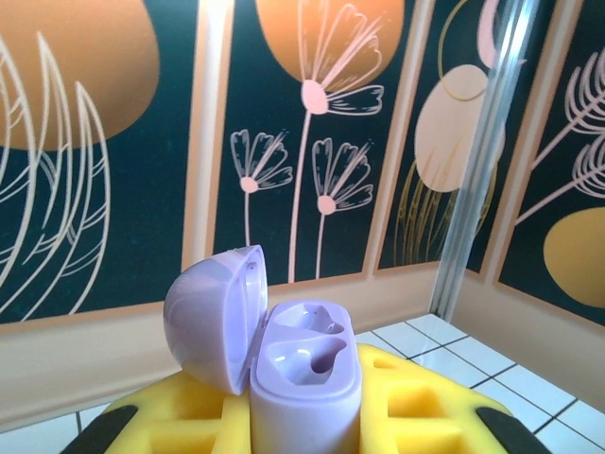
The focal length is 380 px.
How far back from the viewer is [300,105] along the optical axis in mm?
537

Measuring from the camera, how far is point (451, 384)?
7.0cm

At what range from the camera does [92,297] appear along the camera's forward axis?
45.6 centimetres

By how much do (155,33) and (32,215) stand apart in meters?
0.238

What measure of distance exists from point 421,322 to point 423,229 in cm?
19.9

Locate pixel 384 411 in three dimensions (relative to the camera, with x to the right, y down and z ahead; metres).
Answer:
(0.014, 0.030, 0.062)

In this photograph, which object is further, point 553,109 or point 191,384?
point 553,109

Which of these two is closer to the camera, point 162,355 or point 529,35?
point 162,355

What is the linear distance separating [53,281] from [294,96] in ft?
1.259

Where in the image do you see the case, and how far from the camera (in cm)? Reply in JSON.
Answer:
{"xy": [302, 378], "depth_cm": 7.3}

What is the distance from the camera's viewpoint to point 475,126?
2.575 ft

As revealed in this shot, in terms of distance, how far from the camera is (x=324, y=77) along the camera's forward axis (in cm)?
54.5

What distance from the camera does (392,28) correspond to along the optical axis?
58.7 cm

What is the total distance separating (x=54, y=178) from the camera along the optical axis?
1.302 feet

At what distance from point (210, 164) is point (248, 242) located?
13.1 cm

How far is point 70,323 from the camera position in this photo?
451 mm

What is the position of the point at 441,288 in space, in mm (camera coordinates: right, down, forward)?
(333, 141, 880)

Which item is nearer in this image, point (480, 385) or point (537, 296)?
point (480, 385)
